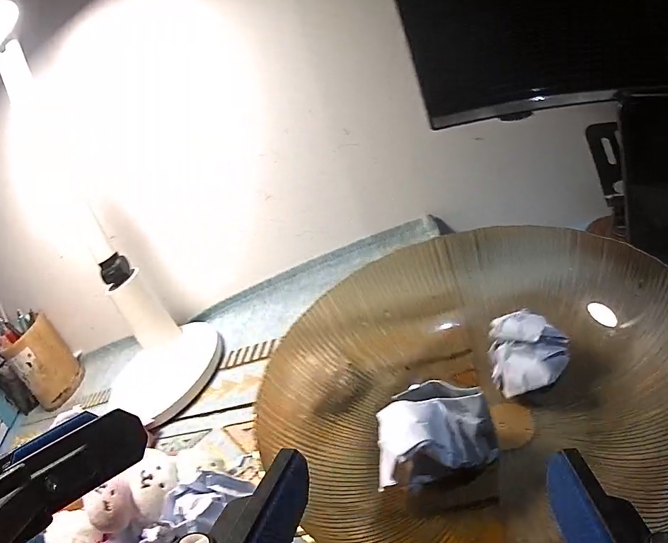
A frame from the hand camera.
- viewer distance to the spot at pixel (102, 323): 58 centimetres
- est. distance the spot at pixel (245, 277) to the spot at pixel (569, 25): 41 centimetres
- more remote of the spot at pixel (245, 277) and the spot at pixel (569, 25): The spot at pixel (245, 277)
